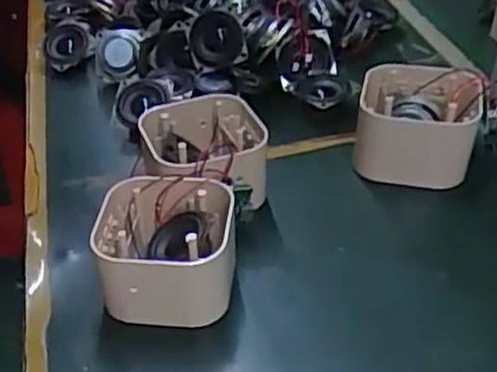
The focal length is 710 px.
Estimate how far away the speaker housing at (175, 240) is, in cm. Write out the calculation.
Opposite edges: (162, 176), (162, 326)
Actual span ≈ 10.3 cm
Apparent span = 326 − 176 = 150 px
Distance from the camera = focal length × actual span / apparent span = 710 × 10.3 / 150 = 48.8 cm
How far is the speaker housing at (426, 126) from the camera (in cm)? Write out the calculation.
Opposite edges: (357, 114), (483, 114)
Actual span ≈ 10.1 cm
Apparent span = 483 − 357 = 126 px
Distance from the camera = focal length × actual span / apparent span = 710 × 10.1 / 126 = 56.9 cm
